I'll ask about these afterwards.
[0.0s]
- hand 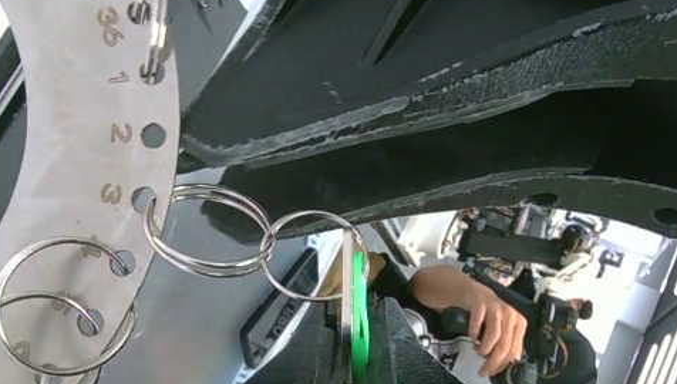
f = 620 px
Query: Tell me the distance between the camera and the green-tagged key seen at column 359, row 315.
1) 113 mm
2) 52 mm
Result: 1
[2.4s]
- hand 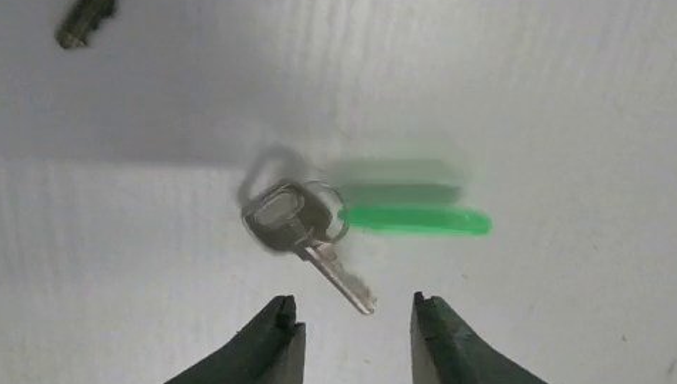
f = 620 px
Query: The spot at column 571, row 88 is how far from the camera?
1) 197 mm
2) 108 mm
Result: 1
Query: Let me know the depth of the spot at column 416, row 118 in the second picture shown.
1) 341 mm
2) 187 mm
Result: 2
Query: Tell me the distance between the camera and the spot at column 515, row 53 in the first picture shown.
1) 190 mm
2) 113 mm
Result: 2
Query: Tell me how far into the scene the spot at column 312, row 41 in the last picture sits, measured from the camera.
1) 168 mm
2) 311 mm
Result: 1
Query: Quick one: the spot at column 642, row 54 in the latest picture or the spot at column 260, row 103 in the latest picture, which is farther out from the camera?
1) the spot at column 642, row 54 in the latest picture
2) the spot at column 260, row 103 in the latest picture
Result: 1
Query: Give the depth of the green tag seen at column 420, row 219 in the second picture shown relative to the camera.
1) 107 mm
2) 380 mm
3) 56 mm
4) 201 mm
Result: 4
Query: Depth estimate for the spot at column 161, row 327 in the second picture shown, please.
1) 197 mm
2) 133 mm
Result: 1
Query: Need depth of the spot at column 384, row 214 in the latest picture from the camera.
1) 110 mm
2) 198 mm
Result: 2
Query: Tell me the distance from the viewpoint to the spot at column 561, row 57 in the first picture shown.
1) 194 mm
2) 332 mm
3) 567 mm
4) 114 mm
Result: 4
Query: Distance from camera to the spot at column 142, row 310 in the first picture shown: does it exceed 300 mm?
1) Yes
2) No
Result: 1
